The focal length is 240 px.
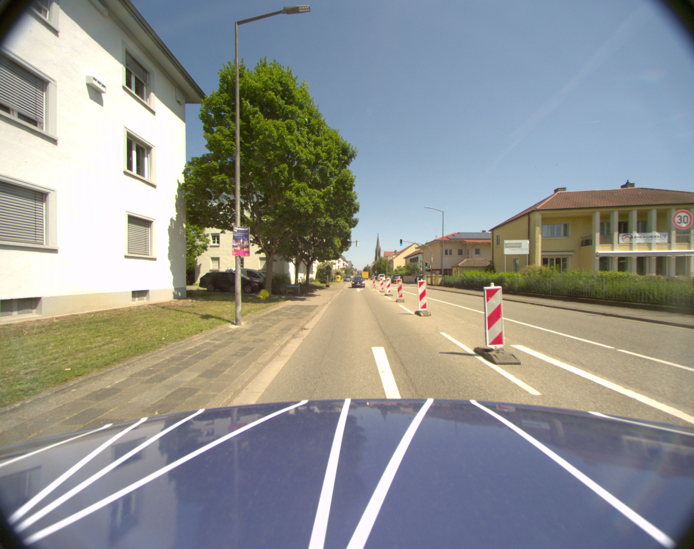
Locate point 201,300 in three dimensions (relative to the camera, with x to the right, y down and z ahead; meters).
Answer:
(-7.41, 1.19, 12.26)

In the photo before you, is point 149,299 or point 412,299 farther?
point 412,299

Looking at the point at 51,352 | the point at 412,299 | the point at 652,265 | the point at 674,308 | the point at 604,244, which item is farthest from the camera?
the point at 604,244

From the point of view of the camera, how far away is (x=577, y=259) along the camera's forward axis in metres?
21.4

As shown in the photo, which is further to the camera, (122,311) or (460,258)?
(460,258)

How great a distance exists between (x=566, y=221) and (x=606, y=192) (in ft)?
19.9

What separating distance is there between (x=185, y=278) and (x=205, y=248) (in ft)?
64.1

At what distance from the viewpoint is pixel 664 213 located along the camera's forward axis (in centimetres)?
2032

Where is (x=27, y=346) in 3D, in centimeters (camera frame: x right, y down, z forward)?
(-609, 132, 463)

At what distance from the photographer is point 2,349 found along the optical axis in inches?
175

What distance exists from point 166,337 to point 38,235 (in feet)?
15.5

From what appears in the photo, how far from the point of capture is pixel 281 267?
98.0 ft

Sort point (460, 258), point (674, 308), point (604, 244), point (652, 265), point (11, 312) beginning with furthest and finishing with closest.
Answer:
point (460, 258), point (604, 244), point (652, 265), point (674, 308), point (11, 312)

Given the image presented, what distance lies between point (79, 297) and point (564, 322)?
15.2 m

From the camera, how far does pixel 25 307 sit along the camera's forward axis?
6255 mm

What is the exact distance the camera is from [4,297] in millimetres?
5767

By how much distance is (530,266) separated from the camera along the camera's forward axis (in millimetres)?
19745

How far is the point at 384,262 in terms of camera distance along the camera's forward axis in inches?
3073

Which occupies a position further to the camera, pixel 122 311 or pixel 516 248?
pixel 516 248

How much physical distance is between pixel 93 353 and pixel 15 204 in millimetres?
5064

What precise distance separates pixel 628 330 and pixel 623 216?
22.2m

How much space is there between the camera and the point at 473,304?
502 inches

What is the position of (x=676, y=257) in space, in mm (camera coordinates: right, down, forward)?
(26304, -1569, 19503)
